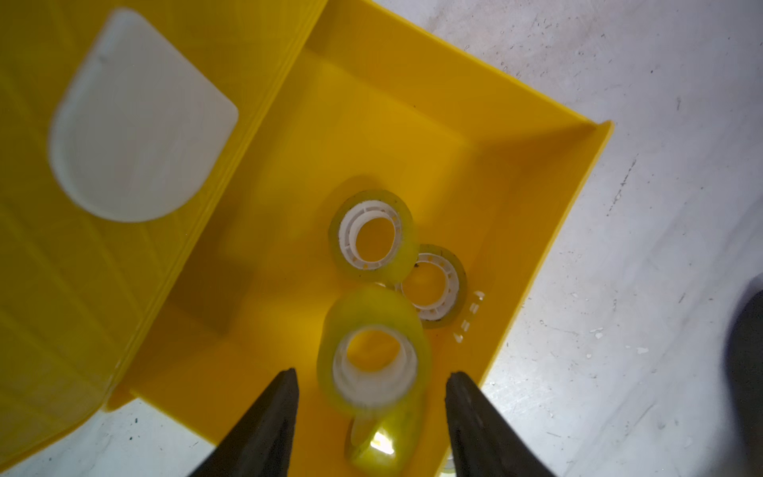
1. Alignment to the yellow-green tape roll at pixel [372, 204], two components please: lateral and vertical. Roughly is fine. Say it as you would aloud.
zero centimetres to the left; four centimetres up
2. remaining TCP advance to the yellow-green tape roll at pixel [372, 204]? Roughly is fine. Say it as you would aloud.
seven centimetres
